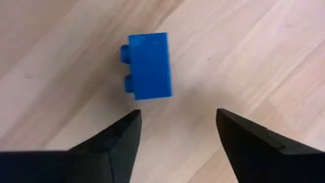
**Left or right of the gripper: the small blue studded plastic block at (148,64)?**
left

